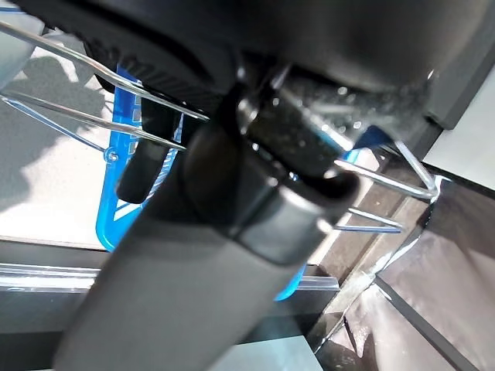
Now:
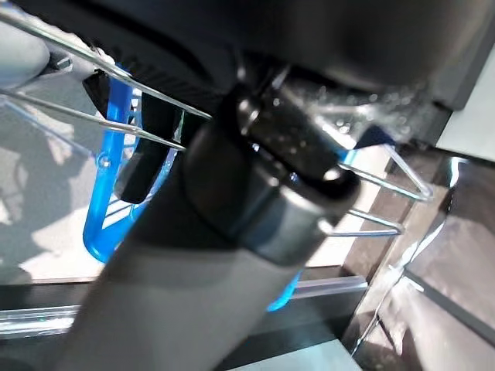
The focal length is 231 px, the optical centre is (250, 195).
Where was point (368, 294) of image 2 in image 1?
[338, 295]
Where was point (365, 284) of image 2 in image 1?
[336, 286]
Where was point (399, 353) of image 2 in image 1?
[359, 356]
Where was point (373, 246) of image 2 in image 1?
[349, 251]
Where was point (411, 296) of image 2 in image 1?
[378, 303]
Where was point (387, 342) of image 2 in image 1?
[350, 344]
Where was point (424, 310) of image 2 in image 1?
[388, 317]
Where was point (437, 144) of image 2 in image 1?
[423, 160]
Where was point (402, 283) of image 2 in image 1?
[372, 289]
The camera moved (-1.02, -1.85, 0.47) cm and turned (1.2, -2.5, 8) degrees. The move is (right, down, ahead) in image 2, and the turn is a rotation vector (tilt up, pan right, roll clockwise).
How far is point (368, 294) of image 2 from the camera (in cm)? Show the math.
Same point in image 1: (338, 295)
Lens distortion: small
With the camera's turn undone = (338, 295) rotated by (-1.2, 2.5, -8) degrees = (364, 288)
Disparity in y = 288 - 294 = -6 px, too small to triangulate
Depth: about 89.2 cm
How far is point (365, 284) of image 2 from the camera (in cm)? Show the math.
Same point in image 1: (336, 286)
Lens distortion: small
With the camera's turn undone = (336, 286) rotated by (-1.2, 2.5, -8) degrees = (361, 279)
Disparity in y = 279 - 284 = -5 px, too small to triangulate
Depth: about 86.9 cm
